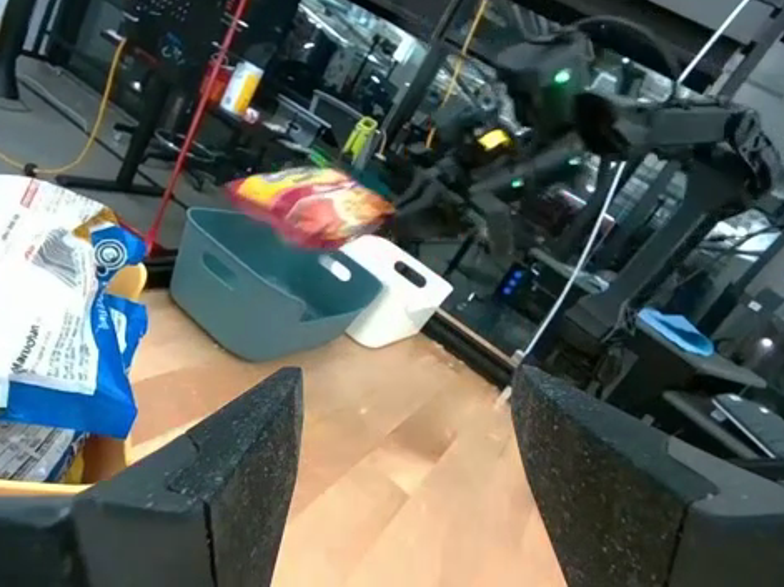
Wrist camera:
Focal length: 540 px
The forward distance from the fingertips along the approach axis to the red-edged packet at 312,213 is 0.338 metres.
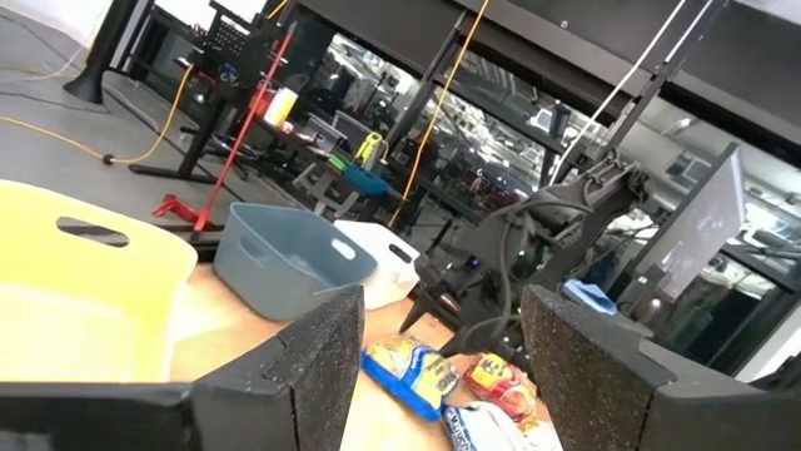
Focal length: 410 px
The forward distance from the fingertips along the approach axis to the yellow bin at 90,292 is 0.187 metres.
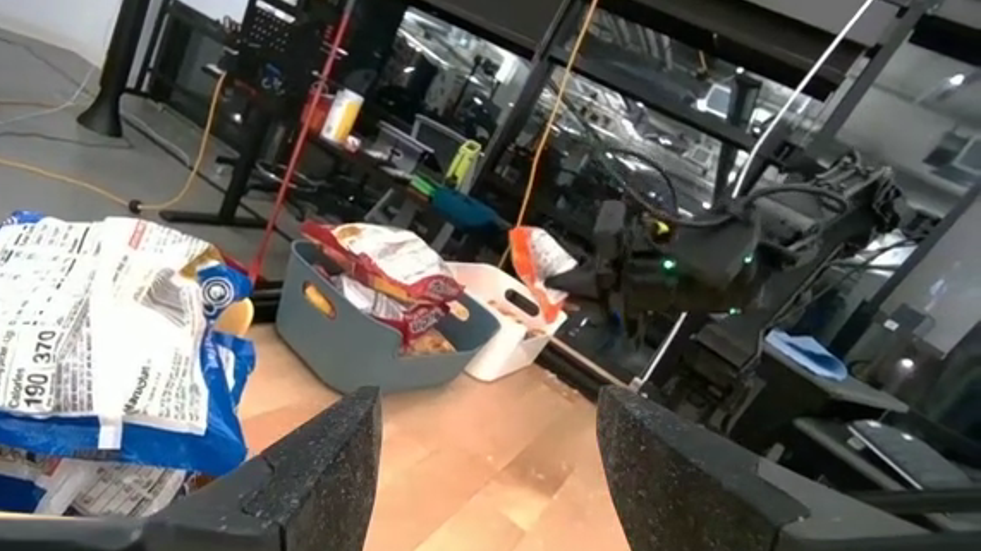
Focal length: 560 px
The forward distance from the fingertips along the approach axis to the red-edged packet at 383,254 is 0.350 metres.
